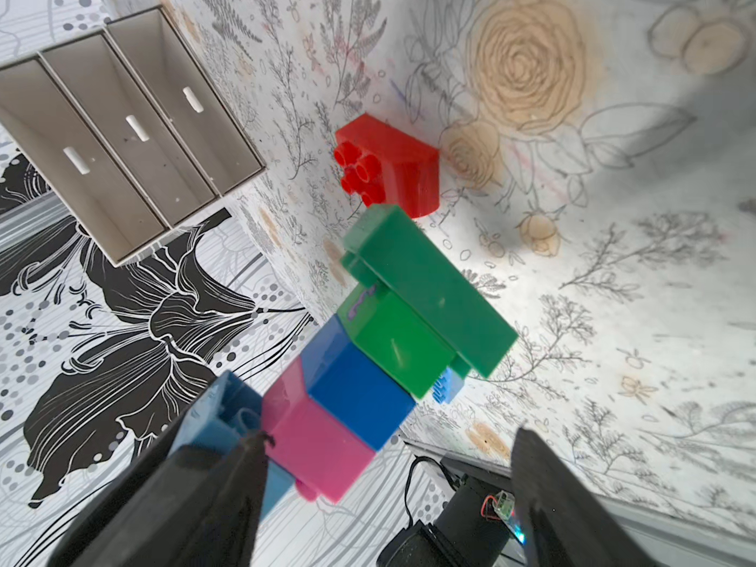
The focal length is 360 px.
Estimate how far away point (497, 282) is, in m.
0.175
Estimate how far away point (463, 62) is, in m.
0.119
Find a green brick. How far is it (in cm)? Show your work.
Pixel: (385, 327)
Opposite edges: (349, 296), (439, 376)
Size in the image = sqrt((439 - 349)**2 + (376 - 296)**2) = 120 px
True size ~ 4.0 cm
Distance from the camera = focal length * true size / size in the image = 360 * 4.0 / 120 = 12.0 cm
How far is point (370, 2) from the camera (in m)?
0.134
